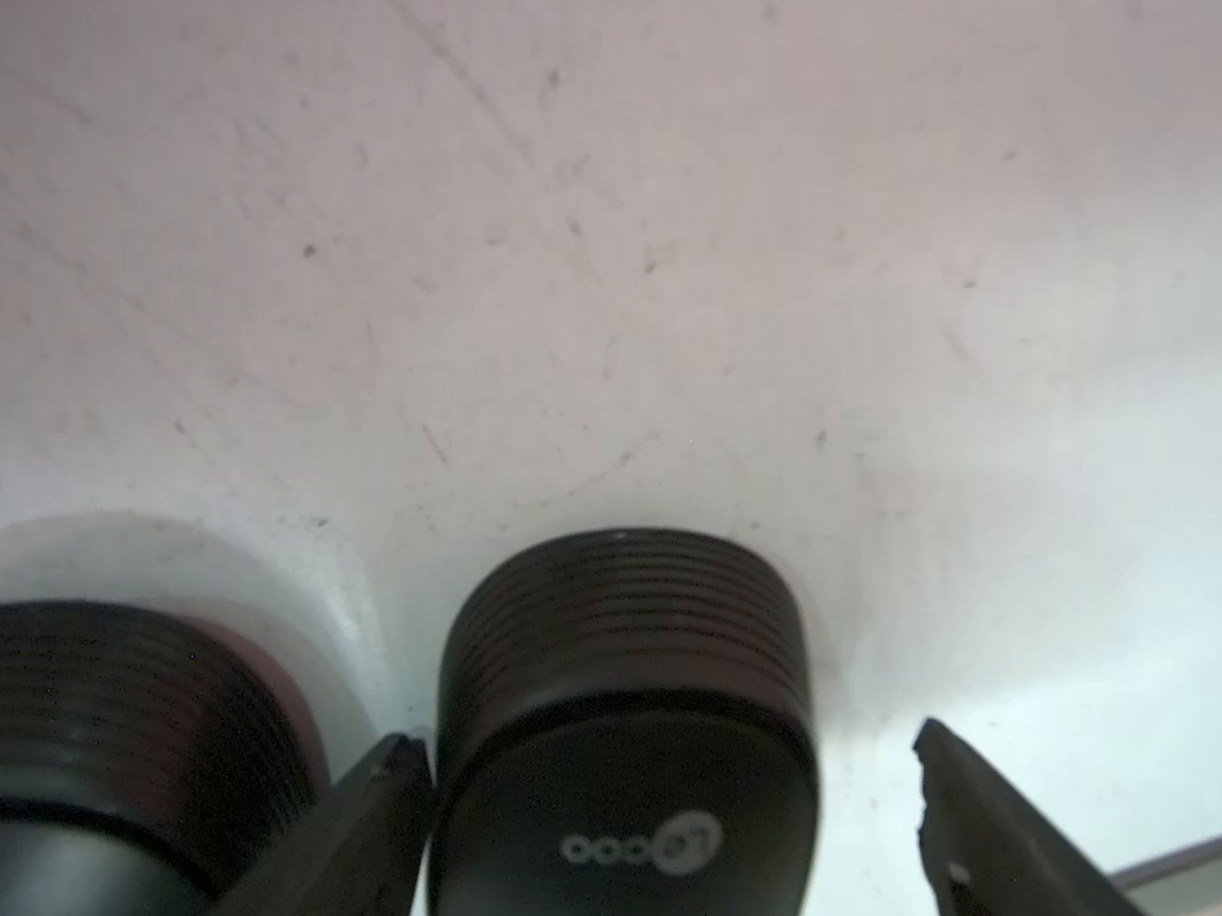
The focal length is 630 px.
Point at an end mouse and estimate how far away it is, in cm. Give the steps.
Pixel: (626, 759)
Opposite edges: (435, 757), (817, 757)
Size in pixels = 817 - 435 = 382 px
Actual size ≈ 5.5 cm
Distance from the camera = focal length · actual size / size in pixels = 630 · 5.5 / 382 = 9.1 cm
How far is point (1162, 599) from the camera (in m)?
0.126
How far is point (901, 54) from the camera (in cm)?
9.8
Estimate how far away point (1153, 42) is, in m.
0.103
